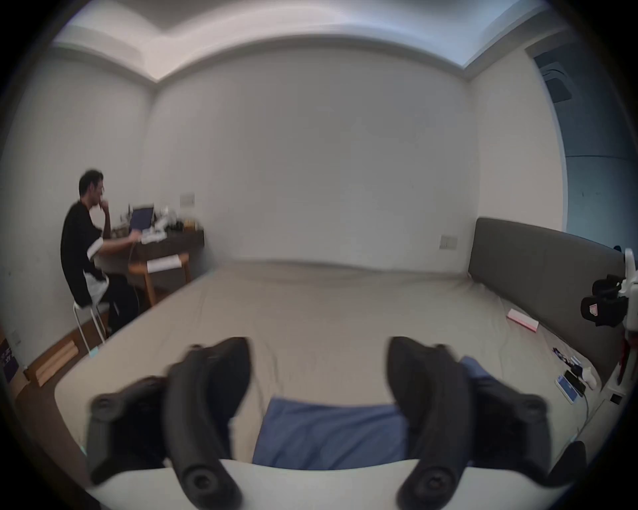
Question: please estimate depth for the surface at (392, 264)
Report lengths in cm. Reply in plain English.
Answer: Somewhere near 137.5cm.

Question: Which is the closer of the two, the surface at (272, 365) or the surface at (165, 280)? Reply in plain English.
Answer: It's the surface at (272, 365).

Question: Depth order question: does the surface at (267, 289) come after the surface at (394, 169) going away from the camera? Reply YES or NO.
Answer: NO

Question: Straight-line distance, the surface at (272, 365) to the surface at (394, 169) (cm)? Reply in plain English.
Answer: Somewhere around 137.1cm.

Question: How far back from the lens is the surface at (297, 288) (cm)? Reply in plain English.
Answer: 101.4cm or so.

Question: Compute the depth of the surface at (354, 113) in camera coordinates. Report lengths in cm. Reply in plain English.
Answer: About 111.2cm from the camera.

